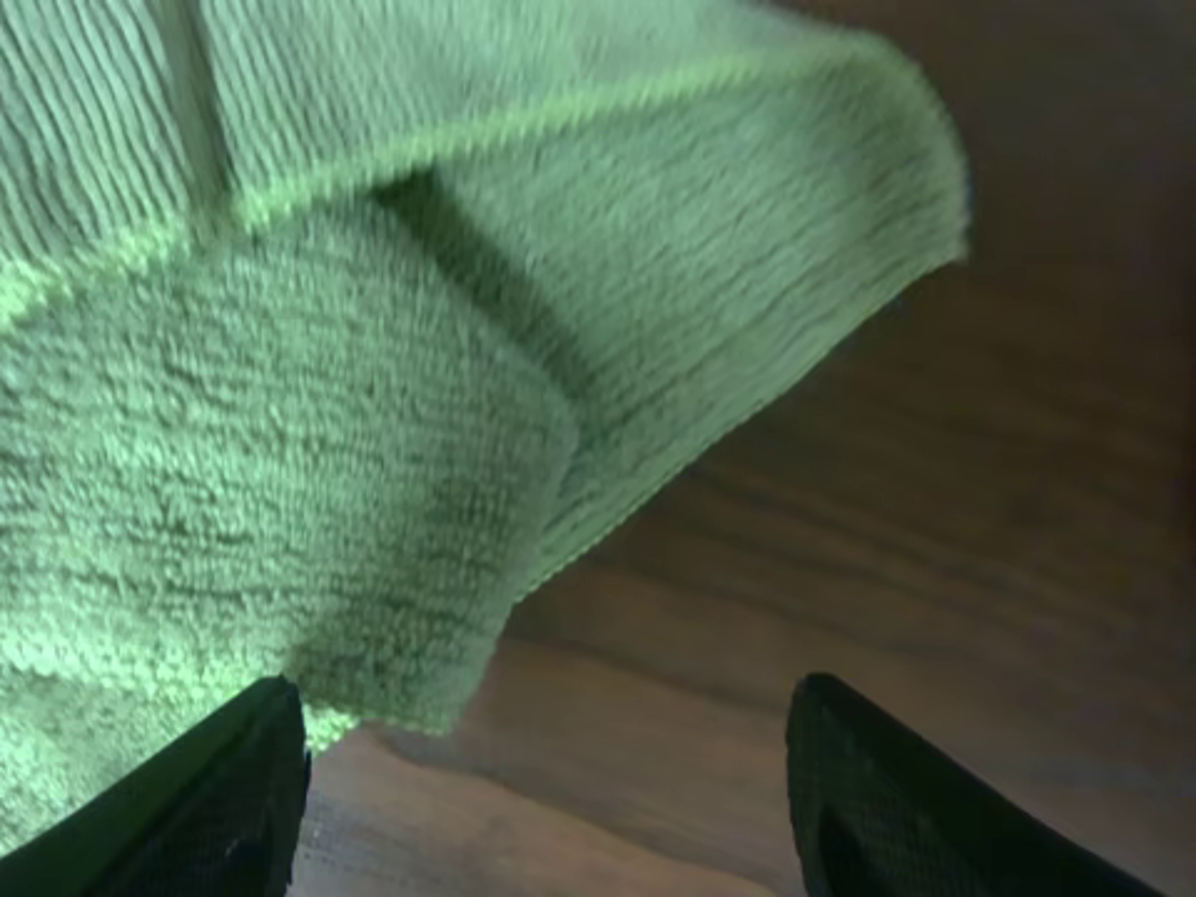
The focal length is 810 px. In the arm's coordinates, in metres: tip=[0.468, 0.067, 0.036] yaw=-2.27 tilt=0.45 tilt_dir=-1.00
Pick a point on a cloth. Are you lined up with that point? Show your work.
Cloth: pixel (270, 297)
Spot straight below the gripper: (497, 644)
Offset right in the picture ≈ -0.033 m
Offset up in the picture ≈ 0.053 m
Picture right, in the arm's axes = (cos(yaw), sin(yaw)) = (cos(-2.27), sin(-2.27)) = (-0.644, -0.765)
Picture up, in the arm's axes = (-sin(yaw), cos(yaw)) = (0.765, -0.644)
Move = offset right × picture right + offset up × picture up = -0.033 × (-0.644, -0.765) + 0.053 × (0.765, -0.644) = (0.062, -0.009) m
Goal = tip + move = (0.468, 0.067) + (0.062, -0.009) = (0.530, 0.058) m
Length of the move = √(0.062² + (-0.009)²) = 0.063 m
Lined up (within 0.02 m)? 0.063 ≥ 0.02, so no
